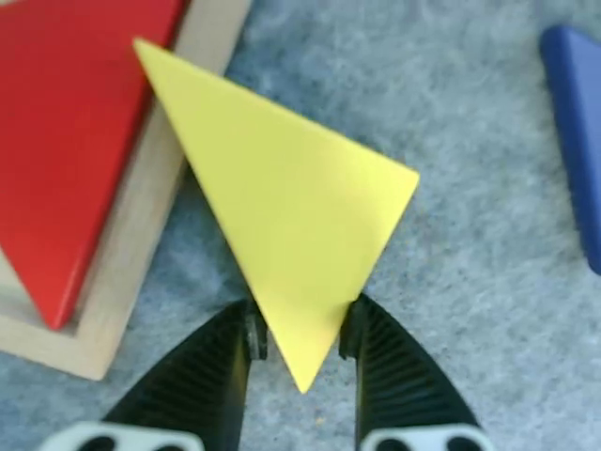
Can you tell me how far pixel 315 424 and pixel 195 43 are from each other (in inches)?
4.05

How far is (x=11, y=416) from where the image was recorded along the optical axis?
4.50 inches

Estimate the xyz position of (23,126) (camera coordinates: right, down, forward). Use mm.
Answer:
(-59, -20, 86)

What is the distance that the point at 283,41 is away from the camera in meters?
0.091

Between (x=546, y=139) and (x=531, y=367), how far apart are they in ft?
0.208

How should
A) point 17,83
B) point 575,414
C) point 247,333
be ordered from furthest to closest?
1. point 575,414
2. point 247,333
3. point 17,83

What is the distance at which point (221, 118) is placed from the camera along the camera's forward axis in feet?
0.283

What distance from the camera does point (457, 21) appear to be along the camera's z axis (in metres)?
0.092

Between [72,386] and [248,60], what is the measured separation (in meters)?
0.095

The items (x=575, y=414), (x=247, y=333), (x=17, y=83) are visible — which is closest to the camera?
(x=17, y=83)

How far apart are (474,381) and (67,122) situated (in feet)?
0.394

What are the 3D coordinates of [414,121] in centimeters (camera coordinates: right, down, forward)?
(2.4, -2.4, 9.8)

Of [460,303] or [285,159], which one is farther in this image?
[460,303]

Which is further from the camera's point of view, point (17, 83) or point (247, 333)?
point (247, 333)

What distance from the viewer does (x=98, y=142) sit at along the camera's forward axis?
8.8 cm

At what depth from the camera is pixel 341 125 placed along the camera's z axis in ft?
0.318

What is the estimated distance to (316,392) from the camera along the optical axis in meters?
0.118

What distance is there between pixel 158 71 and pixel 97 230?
38mm

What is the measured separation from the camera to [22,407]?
114 millimetres

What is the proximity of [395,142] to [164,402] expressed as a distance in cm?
7.4

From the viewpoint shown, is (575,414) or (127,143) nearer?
(127,143)

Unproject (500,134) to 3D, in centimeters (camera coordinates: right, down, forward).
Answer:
(4.4, -2.1, 10.0)

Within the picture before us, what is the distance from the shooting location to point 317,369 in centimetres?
11.1
